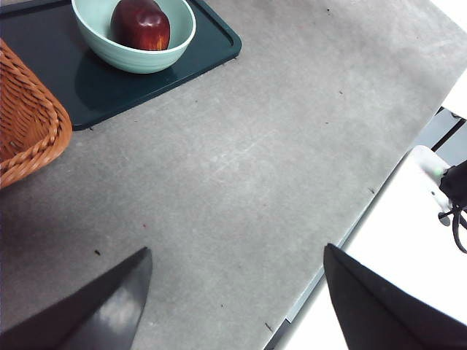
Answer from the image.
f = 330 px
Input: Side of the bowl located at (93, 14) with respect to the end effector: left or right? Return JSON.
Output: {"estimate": "left"}
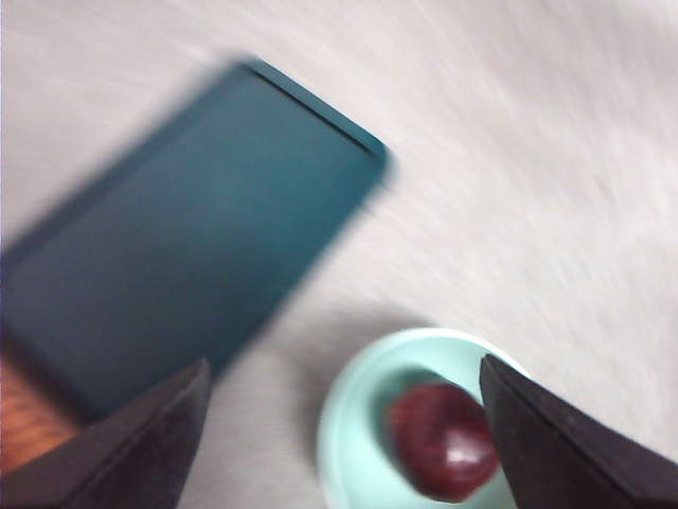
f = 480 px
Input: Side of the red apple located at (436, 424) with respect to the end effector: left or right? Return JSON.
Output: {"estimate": "right"}
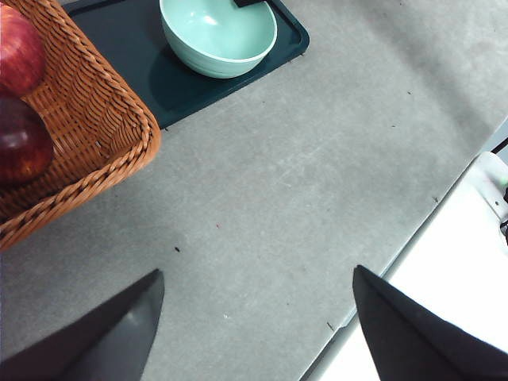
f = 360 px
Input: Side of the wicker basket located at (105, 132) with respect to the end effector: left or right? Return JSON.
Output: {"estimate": "left"}
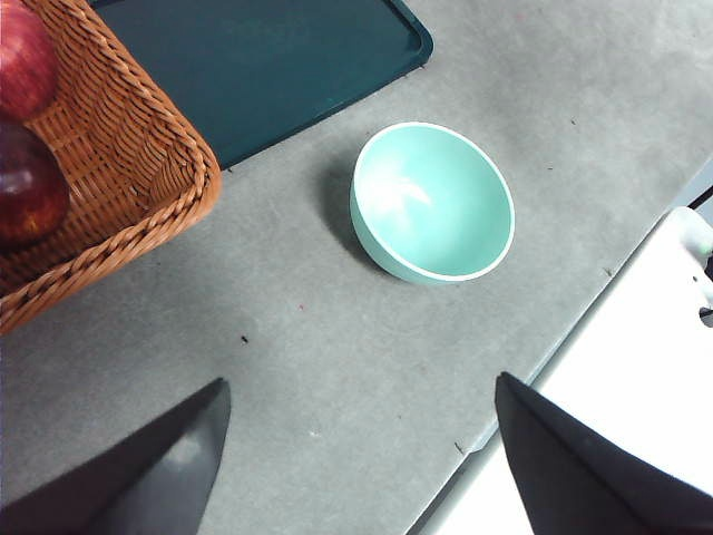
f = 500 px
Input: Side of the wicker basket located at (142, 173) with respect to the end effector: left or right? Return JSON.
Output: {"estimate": "left"}
